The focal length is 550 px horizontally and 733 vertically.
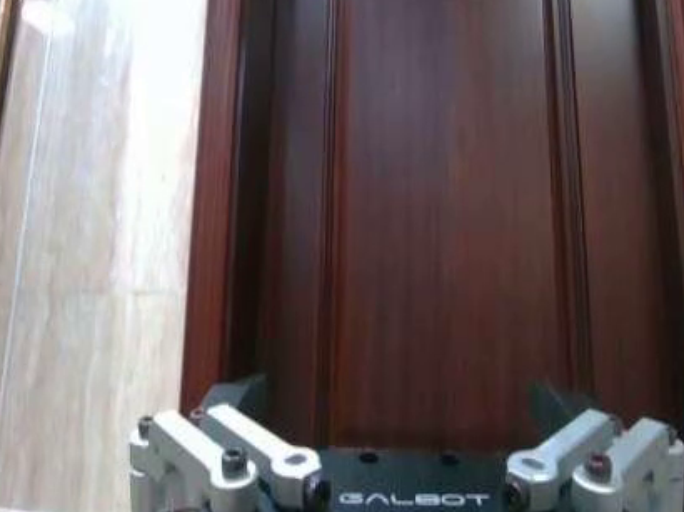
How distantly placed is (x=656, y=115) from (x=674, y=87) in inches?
2.38

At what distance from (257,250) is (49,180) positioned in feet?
1.383

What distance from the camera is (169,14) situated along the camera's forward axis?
3.417ft

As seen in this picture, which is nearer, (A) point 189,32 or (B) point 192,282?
(B) point 192,282

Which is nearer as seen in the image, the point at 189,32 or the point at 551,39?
the point at 551,39

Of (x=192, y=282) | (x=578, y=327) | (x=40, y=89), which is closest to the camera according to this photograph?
(x=578, y=327)

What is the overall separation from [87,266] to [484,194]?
0.719 m

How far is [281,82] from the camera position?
1081 mm

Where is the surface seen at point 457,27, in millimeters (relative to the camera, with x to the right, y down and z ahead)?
(218, -324, 998)

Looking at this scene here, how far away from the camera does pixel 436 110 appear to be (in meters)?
0.989

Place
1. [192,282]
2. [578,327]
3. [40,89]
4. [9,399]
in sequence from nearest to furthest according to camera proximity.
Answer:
[578,327] < [192,282] < [9,399] < [40,89]

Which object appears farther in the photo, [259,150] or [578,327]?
[259,150]

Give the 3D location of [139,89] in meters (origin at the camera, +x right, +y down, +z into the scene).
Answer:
(-0.383, -0.238, 1.035)

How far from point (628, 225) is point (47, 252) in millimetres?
1020

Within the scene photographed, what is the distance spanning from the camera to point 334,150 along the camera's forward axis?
1.036m

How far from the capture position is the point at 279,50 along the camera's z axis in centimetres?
109.5

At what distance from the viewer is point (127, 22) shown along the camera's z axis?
3.497 feet

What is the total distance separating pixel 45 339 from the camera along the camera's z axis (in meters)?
1.008

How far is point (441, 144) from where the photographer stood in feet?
3.200

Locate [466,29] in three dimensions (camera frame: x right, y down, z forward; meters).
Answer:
(0.233, -0.320, 0.992)

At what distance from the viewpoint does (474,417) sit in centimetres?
89.0

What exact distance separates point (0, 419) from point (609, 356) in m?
1.036

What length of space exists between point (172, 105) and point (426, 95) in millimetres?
470
